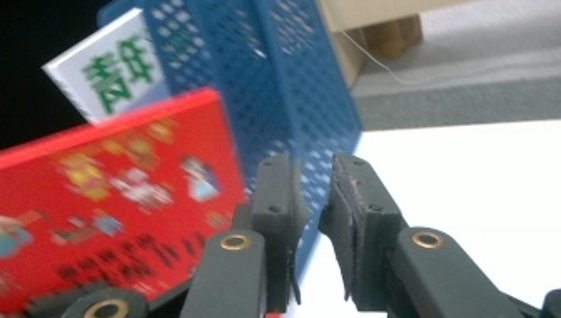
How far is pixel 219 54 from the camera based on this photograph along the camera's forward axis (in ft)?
1.308

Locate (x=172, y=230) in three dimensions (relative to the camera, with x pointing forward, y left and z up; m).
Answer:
(0.205, 0.061, -0.040)

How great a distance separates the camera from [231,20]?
16.35 inches

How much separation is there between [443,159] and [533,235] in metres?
0.125

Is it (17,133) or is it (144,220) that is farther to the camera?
(17,133)

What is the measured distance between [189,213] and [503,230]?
0.915 feet

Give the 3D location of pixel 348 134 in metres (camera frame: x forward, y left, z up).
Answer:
(0.468, -0.087, 0.031)

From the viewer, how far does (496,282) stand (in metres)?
0.293

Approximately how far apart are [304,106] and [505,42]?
1717mm

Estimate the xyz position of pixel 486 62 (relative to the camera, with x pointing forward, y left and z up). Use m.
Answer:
(1.621, -0.923, 0.430)

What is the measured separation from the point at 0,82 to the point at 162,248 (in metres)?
1.173

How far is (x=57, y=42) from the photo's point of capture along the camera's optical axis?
118.2 cm

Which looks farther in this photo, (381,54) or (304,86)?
(381,54)

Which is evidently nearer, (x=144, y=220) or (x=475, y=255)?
(x=144, y=220)

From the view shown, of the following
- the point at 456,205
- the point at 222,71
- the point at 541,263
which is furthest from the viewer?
the point at 222,71

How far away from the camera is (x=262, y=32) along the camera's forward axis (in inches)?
18.12

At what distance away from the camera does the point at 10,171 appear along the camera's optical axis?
0.165 meters

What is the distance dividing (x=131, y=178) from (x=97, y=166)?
0.054 feet

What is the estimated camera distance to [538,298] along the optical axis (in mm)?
273

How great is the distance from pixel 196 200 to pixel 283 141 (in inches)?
11.86

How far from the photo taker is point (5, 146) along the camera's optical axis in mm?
1078

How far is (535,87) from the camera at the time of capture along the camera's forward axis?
4.553 feet

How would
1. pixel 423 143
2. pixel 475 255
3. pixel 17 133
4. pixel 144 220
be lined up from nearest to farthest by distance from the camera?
pixel 144 220 < pixel 475 255 < pixel 423 143 < pixel 17 133
